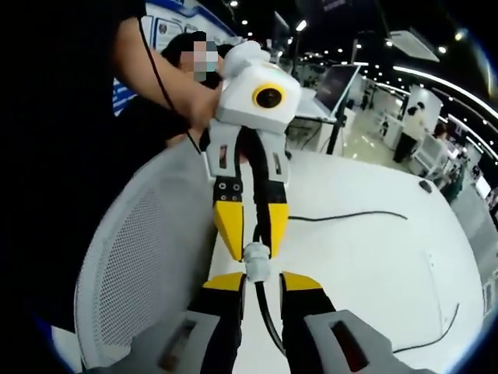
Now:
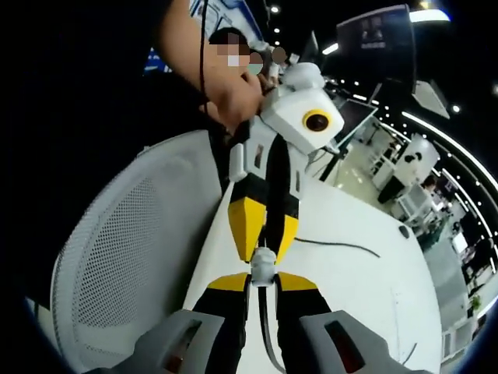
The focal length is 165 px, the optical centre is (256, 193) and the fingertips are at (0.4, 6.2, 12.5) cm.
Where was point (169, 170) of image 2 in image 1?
[163, 184]
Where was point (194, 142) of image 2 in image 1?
[180, 152]
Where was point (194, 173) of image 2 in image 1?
[189, 180]
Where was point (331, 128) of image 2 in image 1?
[286, 98]
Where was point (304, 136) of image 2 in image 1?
[264, 116]
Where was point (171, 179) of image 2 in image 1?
[168, 192]
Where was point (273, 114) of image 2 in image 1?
[223, 108]
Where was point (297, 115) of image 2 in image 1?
[246, 98]
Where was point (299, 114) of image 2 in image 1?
[247, 96]
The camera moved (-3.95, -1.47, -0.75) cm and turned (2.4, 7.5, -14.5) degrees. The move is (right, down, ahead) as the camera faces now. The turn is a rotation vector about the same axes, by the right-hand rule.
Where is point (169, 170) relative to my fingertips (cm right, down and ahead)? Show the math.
Match in image 1: (163, 184)
Lens distortion: noticeable, but triangulation still works here
Without the rotation = (163, 184) rotated by (-2.4, -7.5, 14.5) degrees = (138, 163)
Shift in x = 138 - 169 = -31 px
Pixels from centre = 138 - 256 = -118 px
Depth = (focal length × move right - pixels from centre × move ahead) / shift = (165 × (-3.95) - (-118) × (-0.75)) / (-31) = (-651.75 - 88.5) / (-31) = -740.25 / (-31) = 23.9 cm
Right of the camera ≈ -14.2 cm
Down from the camera ≈ -3.8 cm
Offset = (right, down, depth) - fingertips = (-14.2, -3.8, 23.9) - (0.4, 6.2, 12.5) = (-14.6, -10.0, 11.4) cm
Between the fingers? no
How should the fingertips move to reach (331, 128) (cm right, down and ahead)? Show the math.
Match in image 1: (286, 98)
Lens distortion: noticeable, but triangulation still works here
Without the rotation = (286, 98) rotated by (-2.4, -7.5, 14.5) degrees = (285, 116)
Shift in x = 285 - 331 = -46 px
Pixels from centre = 285 - 256 = 29 px
Depth = (focal length × move right - pixels from centre × move ahead) / shift = (165 × (-3.95) - 29 × (-0.75)) / (-46) = (-651.75 - (-21.75)) / (-46) = -630 / (-46) = 13.7 cm
Right of the camera ≈ 7.1 cm
Down from the camera ≈ -6.2 cm
Offset = (right, down, depth) - fingertips = (7.1, -6.2, 13.7) - (0.4, 6.2, 12.5) = (6.7, -12.4, 1.2) cm
Between the fingers? no
